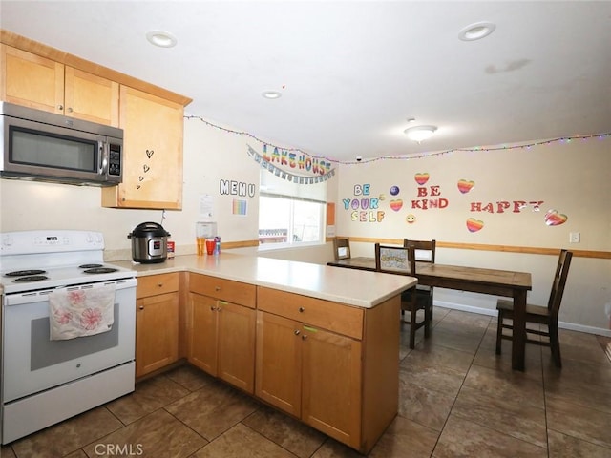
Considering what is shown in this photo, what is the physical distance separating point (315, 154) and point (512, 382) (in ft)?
12.1

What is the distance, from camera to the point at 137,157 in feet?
7.98

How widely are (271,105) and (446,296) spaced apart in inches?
141

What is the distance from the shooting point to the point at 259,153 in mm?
3881

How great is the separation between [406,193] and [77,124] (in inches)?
161

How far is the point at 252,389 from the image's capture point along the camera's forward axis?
2025 mm

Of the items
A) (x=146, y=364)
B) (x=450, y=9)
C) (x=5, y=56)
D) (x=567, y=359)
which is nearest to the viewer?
(x=450, y=9)

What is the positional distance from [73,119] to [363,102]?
2208 millimetres

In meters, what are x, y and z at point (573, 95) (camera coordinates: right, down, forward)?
(2.16, -1.07, 2.48)

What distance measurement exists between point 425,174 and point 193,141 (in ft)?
10.7

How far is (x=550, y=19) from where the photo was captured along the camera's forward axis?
62.2 inches

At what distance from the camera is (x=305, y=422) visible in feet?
5.80

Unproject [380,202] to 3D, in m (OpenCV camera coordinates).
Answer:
(1.21, -0.43, 4.99)

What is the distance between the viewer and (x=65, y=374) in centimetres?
184

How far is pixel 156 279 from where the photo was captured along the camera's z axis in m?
2.29

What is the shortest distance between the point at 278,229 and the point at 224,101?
6.50ft

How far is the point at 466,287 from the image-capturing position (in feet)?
9.55

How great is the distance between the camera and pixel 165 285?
235 centimetres

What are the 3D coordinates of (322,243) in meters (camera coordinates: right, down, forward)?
(0.28, 0.25, 5.14)

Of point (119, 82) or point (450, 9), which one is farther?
point (119, 82)

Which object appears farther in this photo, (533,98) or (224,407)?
(533,98)

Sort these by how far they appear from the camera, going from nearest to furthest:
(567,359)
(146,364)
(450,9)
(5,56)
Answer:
(450,9) → (5,56) → (146,364) → (567,359)

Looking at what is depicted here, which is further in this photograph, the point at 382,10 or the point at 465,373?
the point at 465,373
